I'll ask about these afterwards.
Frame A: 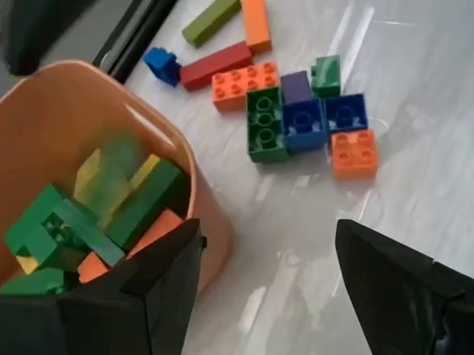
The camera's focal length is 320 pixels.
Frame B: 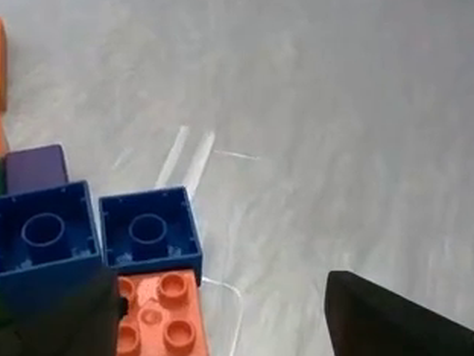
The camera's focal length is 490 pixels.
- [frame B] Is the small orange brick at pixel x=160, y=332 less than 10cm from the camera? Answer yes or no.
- No.
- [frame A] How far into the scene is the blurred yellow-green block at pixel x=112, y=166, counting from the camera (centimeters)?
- Approximately 25.8cm.
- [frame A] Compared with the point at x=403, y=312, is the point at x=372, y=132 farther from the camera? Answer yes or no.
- Yes.
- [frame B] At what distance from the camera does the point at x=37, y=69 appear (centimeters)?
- Approximately 26.3cm.
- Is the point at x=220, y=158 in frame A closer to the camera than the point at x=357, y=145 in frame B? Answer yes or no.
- No.
